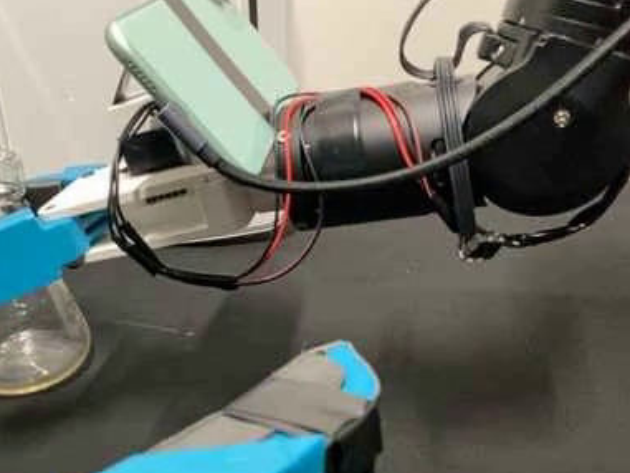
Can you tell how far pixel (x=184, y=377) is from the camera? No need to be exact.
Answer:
Looking through the camera, pixel (x=184, y=377) is about 419 millimeters away.
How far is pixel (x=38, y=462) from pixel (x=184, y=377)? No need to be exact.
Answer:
Between pixel (x=38, y=462) and pixel (x=184, y=377), the distance is 98 millimeters.
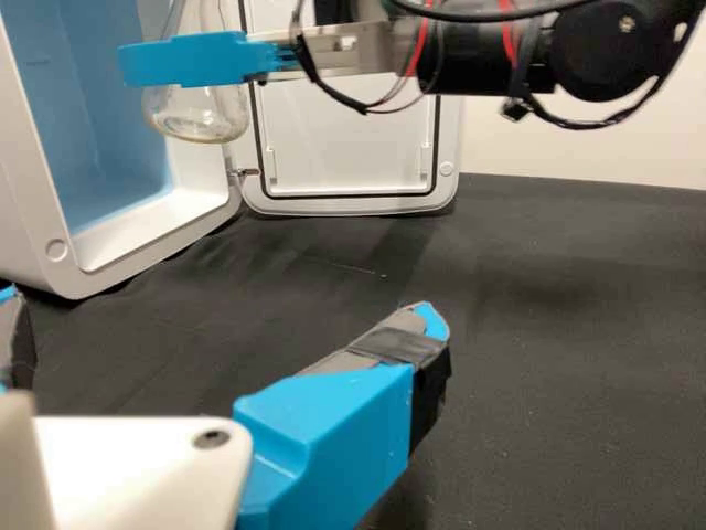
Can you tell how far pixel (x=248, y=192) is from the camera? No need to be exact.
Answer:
Looking through the camera, pixel (x=248, y=192) is about 596 millimeters away.
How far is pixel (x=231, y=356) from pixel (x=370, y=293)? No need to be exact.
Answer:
Between pixel (x=231, y=356) and pixel (x=370, y=293), the distance is 136 millimeters.
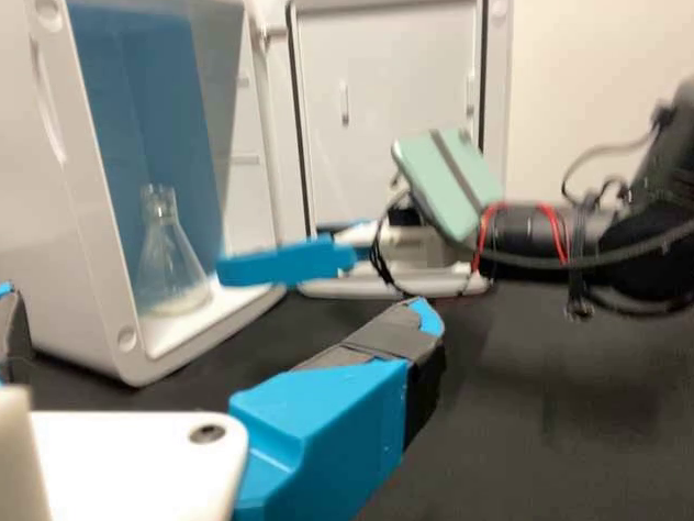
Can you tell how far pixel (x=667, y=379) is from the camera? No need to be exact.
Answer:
Looking through the camera, pixel (x=667, y=379) is about 422 millimeters away.
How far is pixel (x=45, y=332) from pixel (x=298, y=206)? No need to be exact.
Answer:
Between pixel (x=45, y=332) and pixel (x=298, y=206), the distance is 296 millimeters.
